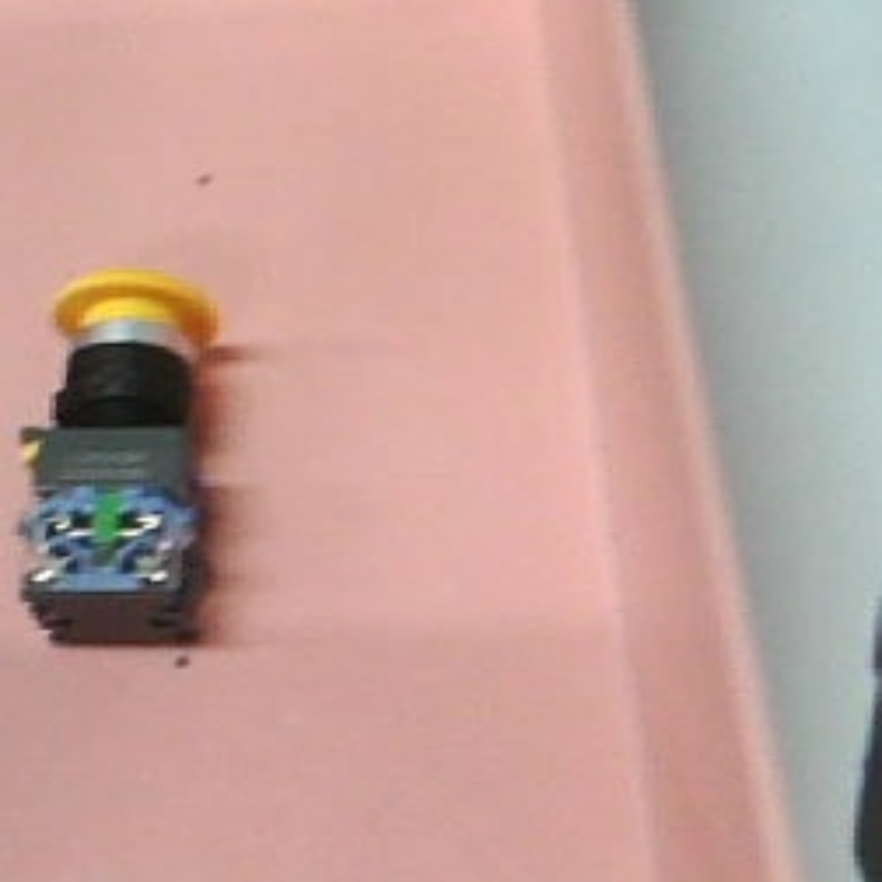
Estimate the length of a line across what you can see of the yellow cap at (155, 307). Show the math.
Physical size ≈ 3.5 cm
Endpoints: (58, 299), (215, 312)
Apparent size = √((215 − 58)² + (312 − 299)²) = 158 px
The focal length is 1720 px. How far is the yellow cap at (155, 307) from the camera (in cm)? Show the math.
Distance from the camera = focal length × physical size ÷ apparent size = 1720 × 3.5 ÷ 158 = 38.1 cm
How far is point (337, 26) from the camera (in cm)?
46.9
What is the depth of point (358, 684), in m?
0.35
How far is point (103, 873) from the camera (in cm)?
33.8
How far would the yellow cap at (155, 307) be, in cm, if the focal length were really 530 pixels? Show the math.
Distance from the camera = focal length × physical size ÷ apparent size = 530 × 3.5 ÷ 158 = 11.7 cm
